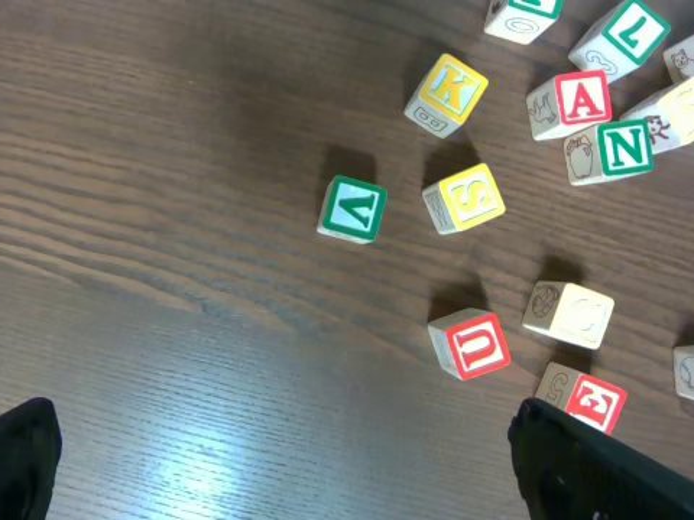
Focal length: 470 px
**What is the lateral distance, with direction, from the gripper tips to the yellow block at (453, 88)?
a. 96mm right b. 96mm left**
a

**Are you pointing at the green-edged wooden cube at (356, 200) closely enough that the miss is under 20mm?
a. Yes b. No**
b

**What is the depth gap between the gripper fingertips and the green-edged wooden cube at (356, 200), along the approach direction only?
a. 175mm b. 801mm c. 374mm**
a

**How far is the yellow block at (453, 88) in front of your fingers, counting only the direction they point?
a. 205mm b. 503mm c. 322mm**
a

